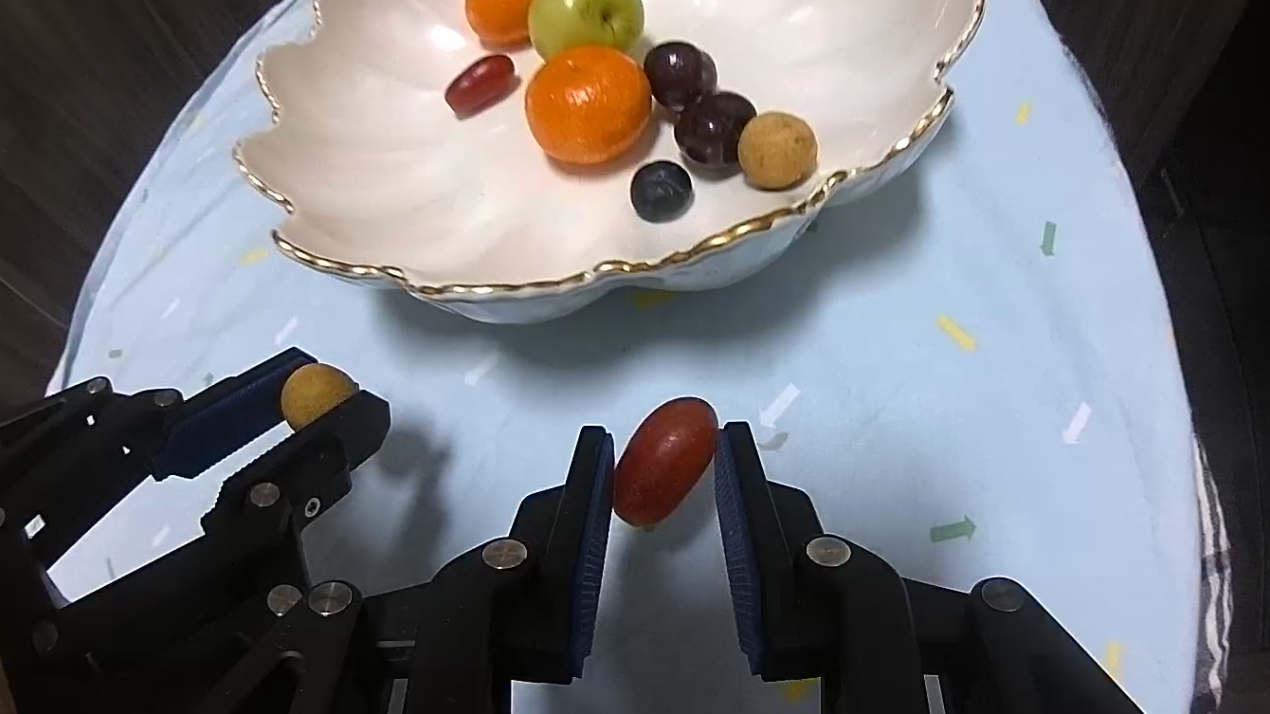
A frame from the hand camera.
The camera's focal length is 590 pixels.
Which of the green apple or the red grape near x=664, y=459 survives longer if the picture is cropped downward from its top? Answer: The red grape
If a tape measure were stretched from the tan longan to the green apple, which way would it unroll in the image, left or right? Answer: Right
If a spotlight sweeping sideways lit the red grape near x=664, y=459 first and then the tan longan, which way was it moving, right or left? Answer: Left
